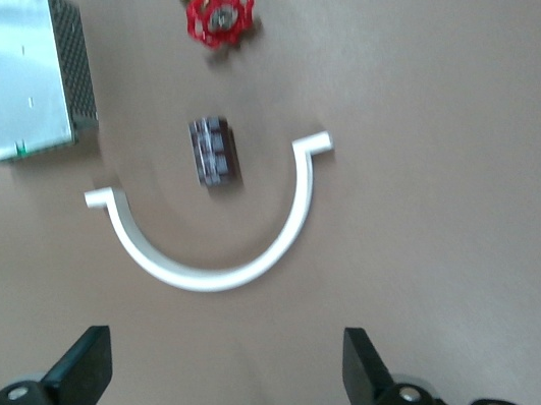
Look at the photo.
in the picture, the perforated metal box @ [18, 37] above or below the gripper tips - above
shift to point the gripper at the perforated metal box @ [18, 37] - left by 17.5 cm, up by 17.8 cm
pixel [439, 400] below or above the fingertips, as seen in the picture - below
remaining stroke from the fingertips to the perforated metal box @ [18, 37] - 16.3 cm
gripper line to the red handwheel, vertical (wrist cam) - up by 18.1 cm
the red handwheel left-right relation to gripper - left
